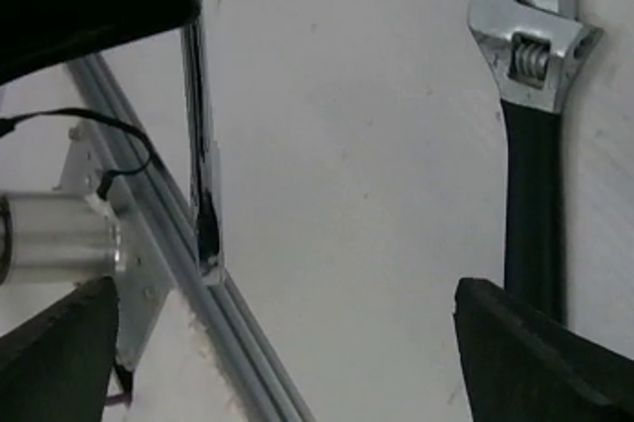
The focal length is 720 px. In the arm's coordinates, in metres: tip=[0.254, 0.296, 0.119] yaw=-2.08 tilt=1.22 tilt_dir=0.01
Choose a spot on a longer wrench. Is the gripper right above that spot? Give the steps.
Longer wrench: pixel (528, 31)
Spot straight below the gripper: (616, 280)
Gap right in the picture ≈ -0.019 m
Gap up in the picture ≈ 0.083 m
Picture right, in the arm's axes = (cos(yaw), sin(yaw)) = (cos(-2.08), sin(-2.08)) = (-0.487, -0.873)
Picture up, in the arm's axes = (-sin(yaw), cos(yaw)) = (0.873, -0.487)
Move = gap right · picture right + gap up · picture up = -0.019 · (-0.487, -0.873) + 0.083 · (0.873, -0.487) = (0.082, -0.024) m
New position = tip + move = (0.254, 0.296) + (0.082, -0.024) = (0.336, 0.272) m
Length of the move = √(0.082² + (-0.024)²) = 0.085 m
Lined up (within 0.02 m)? 0.085 ≥ 0.02, so no
